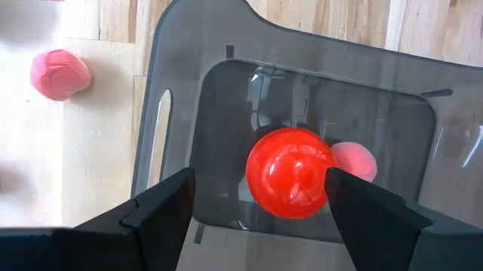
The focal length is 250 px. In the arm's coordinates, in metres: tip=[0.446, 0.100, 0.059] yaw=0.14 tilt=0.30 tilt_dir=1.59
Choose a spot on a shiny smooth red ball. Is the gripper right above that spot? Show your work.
Shiny smooth red ball: pixel (290, 172)
Going straight down, the gripper lands at: (259, 168)
Error right in the picture: about 0.017 m
Error up in the picture: about -0.001 m
Picture right, in the arm's axes = (cos(yaw), sin(yaw)) = (cos(0.14), sin(0.14)) = (0.990, 0.140)
Picture up, in the arm's axes = (-sin(yaw), cos(yaw)) = (-0.140, 0.990)
Move = error right * picture right + error up * picture up = 0.017 * (0.990, 0.140) + (-0.001) * (-0.140, 0.990) = (0.017, 0.001) m
New position = tip + move = (0.446, 0.100) + (0.017, 0.001) = (0.463, 0.101) m
Length of the move = sqrt(0.017^2 + 0.001^2) = 0.017 m
Lined up (within 0.02 m)? 0.017 < 0.02, so yes
